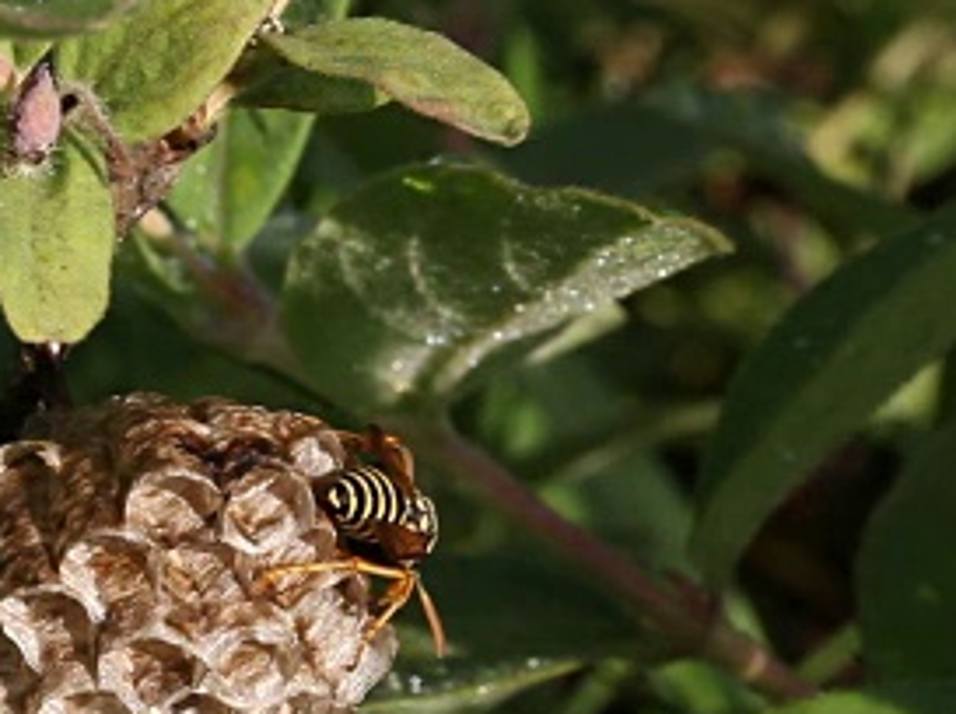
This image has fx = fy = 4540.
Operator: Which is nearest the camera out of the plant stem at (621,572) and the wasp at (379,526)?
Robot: The wasp
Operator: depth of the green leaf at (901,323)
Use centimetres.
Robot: About 36.3 cm
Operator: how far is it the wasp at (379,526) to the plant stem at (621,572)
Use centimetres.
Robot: About 7.7 cm
